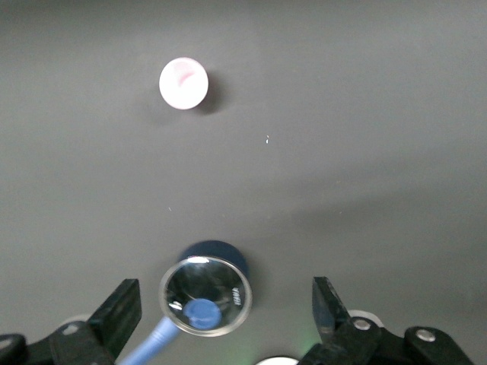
[INFO] L/R of the cup near (184,83) w.r.t. gripper: left
[INFO] the cup near (184,83) forward separation from fingertips along the gripper's pointing direction: 34 cm
[INFO] wrist-cam vertical offset from the tool axis to the cup near (184,83): up 20 cm
